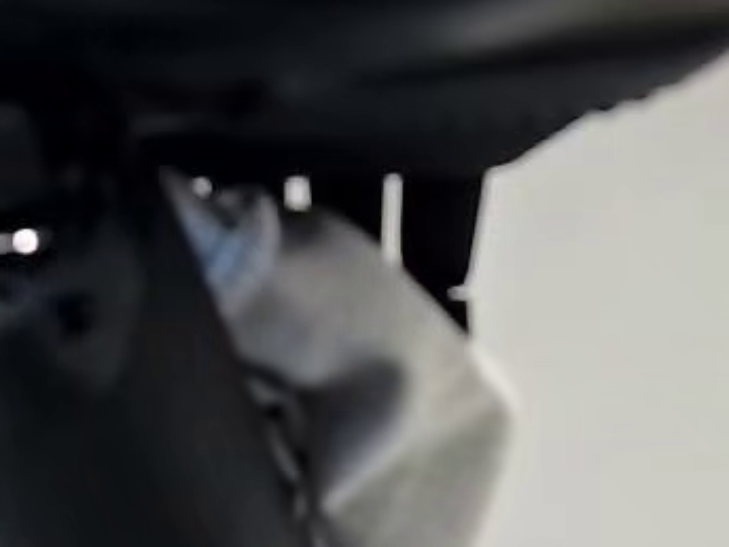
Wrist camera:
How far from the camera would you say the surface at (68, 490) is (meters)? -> roughly 0.062 meters
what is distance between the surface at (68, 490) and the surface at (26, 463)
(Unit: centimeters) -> roughly 0.5 centimeters
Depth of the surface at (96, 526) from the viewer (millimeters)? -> roughly 65 millimeters
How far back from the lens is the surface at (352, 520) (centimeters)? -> roughly 9.0 centimeters
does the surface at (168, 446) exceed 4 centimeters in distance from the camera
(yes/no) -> yes
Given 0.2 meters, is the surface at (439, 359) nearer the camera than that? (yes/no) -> yes
